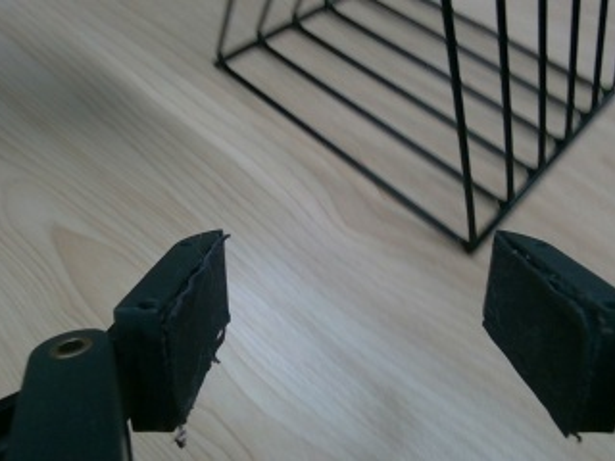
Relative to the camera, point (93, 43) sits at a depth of twenty-eight centimetres.
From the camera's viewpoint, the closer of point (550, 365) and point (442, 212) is point (550, 365).
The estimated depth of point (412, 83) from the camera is twenty-five centimetres.
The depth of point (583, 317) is six centimetres.
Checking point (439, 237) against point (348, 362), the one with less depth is point (348, 362).
